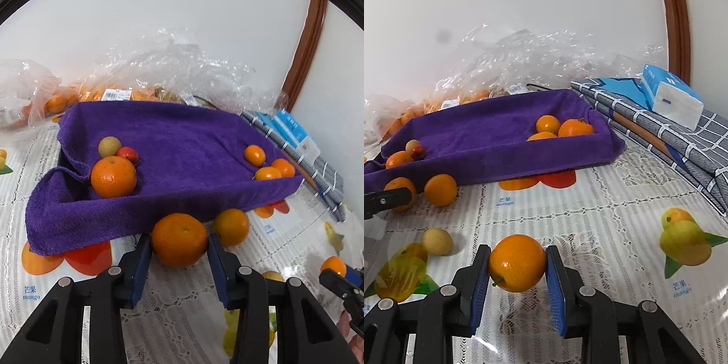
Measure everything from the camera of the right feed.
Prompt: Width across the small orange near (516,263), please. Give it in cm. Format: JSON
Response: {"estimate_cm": 3}

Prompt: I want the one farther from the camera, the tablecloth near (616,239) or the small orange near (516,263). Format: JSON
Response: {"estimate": "tablecloth"}

